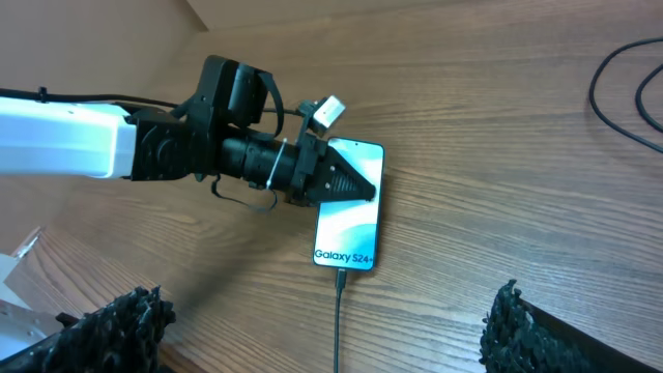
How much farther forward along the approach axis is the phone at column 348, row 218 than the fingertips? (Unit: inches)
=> Close to 11.0 inches.
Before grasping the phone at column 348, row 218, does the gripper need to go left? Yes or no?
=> no
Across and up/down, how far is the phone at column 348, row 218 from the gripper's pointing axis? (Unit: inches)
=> It's 0.9 inches right and 5.2 inches down.
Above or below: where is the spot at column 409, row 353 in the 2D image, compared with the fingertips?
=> The spot at column 409, row 353 appears below the fingertips in the 2D image.
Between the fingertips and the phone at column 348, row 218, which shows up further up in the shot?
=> The phone at column 348, row 218 is further up in the shot.
